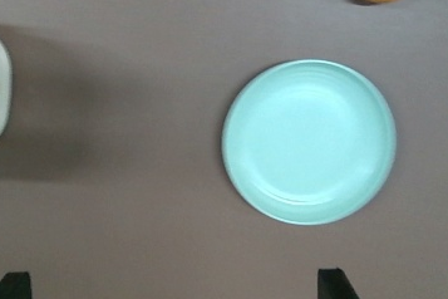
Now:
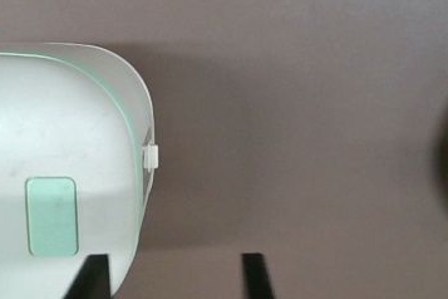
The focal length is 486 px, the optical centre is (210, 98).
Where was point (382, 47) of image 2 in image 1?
[182, 49]
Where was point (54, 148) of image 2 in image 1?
out of view
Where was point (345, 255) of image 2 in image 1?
[147, 201]
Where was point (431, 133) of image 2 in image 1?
[215, 117]
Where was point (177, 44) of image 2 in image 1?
[37, 29]
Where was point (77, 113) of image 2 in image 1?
out of view
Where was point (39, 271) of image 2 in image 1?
out of view
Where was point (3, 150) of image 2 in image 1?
out of view
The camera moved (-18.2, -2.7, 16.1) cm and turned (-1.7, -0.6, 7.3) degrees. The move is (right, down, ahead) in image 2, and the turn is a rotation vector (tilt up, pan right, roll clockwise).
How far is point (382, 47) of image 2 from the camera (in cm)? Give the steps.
In image 1: (182, 49)
Lens distortion: small
With the camera's turn undone = (182, 49) rotated by (1.7, 0.6, -7.3) degrees = (180, 38)
Shift in x = 180 - 382 = -202 px
Pixels from centre = 180 - 210 = -30 px
Depth = (focal length × move right - pixels from centre × move ahead) / shift = (486 × (-18.2) - (-30) × 16.1) / (-202) = (-8845.2 - (-483)) / (-202) = -8362.2 / (-202) = 41.4 cm
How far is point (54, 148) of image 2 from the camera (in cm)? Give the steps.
In image 1: out of view, so can't triangulate
Estimated depth ≈ 24.2 cm
